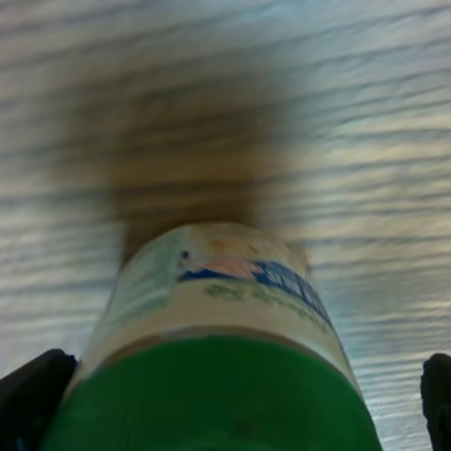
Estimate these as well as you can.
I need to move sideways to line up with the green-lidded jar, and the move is 0.7 centimeters left.
